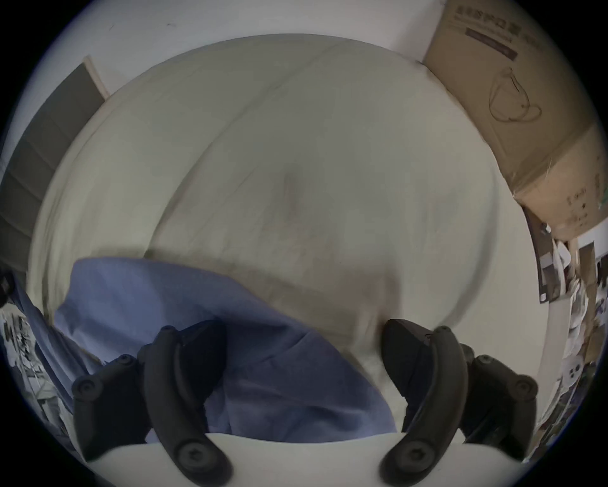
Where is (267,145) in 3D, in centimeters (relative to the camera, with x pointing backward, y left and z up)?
(-12.1, 2.7, 7.4)

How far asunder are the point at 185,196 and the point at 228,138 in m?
0.059

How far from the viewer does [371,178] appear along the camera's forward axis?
0.399 feet

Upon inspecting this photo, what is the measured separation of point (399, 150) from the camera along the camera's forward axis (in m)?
0.130

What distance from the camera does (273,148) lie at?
120 millimetres

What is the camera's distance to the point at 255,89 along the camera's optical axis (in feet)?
0.488

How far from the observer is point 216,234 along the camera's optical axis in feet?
0.335

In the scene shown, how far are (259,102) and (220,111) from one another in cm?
4.0

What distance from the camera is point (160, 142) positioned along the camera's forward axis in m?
0.126

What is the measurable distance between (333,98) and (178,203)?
17.4cm

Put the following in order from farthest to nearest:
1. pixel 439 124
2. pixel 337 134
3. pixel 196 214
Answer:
pixel 439 124, pixel 337 134, pixel 196 214

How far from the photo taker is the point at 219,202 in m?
0.107

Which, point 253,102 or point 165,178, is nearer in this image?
point 165,178

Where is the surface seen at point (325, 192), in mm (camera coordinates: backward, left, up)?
(-118, -14, 35)

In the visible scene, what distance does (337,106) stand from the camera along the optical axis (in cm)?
14.0

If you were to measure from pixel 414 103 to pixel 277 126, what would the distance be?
194 millimetres

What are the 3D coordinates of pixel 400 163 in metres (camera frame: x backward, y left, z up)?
(-0.127, -0.081, 0.067)

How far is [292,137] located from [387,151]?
0.080 m

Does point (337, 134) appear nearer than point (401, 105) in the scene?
Yes

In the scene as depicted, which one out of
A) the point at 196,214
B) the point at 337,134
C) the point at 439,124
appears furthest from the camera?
the point at 439,124

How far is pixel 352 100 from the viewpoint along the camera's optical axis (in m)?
0.146

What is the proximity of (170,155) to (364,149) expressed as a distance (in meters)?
0.168
